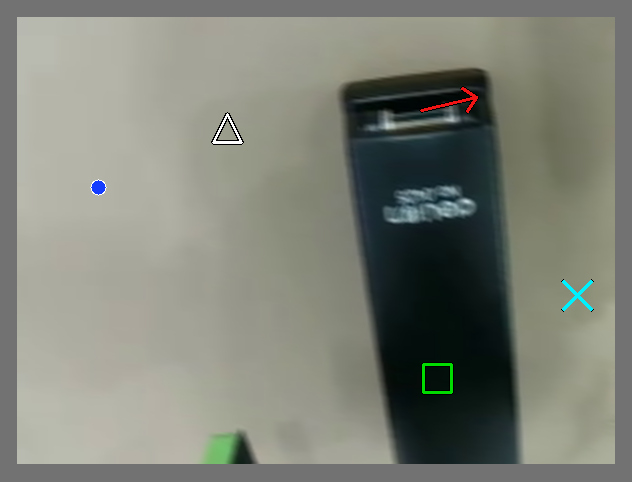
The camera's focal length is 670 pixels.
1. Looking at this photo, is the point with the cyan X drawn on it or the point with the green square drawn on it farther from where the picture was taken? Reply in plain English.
Looks like the point with the cyan X drawn on it.
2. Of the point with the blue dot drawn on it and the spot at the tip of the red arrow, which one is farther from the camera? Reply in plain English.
The point with the blue dot drawn on it lies farther out.
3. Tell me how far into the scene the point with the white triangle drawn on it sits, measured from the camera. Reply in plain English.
The camera is 155 millimetres from the point with the white triangle drawn on it.
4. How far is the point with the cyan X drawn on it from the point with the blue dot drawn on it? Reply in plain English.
I'd say 130 millimetres.
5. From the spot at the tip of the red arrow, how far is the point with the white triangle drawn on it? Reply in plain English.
That's roughly 60 millimetres.
